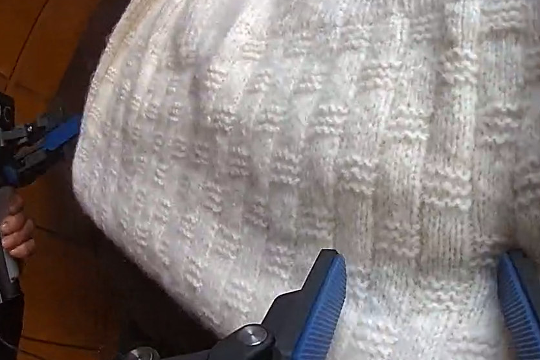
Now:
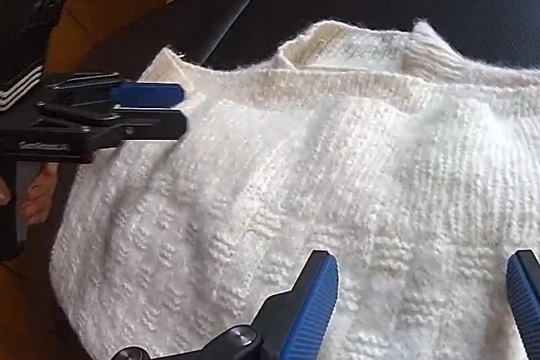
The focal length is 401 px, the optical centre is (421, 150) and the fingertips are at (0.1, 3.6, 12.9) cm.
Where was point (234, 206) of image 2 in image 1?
[225, 41]
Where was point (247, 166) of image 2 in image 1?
[233, 12]
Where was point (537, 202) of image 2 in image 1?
out of view
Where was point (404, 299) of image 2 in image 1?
[363, 68]
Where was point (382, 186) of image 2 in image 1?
out of view
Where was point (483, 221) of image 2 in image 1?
out of view
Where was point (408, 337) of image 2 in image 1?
[367, 100]
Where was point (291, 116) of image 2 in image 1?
out of view
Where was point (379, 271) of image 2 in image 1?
[343, 51]
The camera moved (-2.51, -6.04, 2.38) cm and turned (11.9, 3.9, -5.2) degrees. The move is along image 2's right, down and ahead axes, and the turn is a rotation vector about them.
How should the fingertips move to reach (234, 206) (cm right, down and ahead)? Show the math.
Same point in image 1: (225, 41)
Lens distortion: too large to triangulate
Depth by eye ≈ 18.7 cm
Right of the camera ≈ -9.5 cm
Down from the camera ≈ 2.8 cm
From the fingertips = (right, down, depth) − fingertips = (-9.5, 2.8, 18.7) − (0.1, 3.6, 12.9) = (-9.6, -0.8, 5.8) cm
Between the fingers? no
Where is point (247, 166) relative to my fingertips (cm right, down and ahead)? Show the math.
Same point in image 1: (233, 12)
Lens distortion: too large to triangulate
Depth by eye ≈ 20.4 cm
Right of the camera ≈ -9.5 cm
Down from the camera ≈ 0.8 cm
From the fingertips = (right, down, depth) − fingertips = (-9.5, 0.8, 20.4) − (0.1, 3.6, 12.9) = (-9.6, -2.8, 7.5) cm
Between the fingers? no
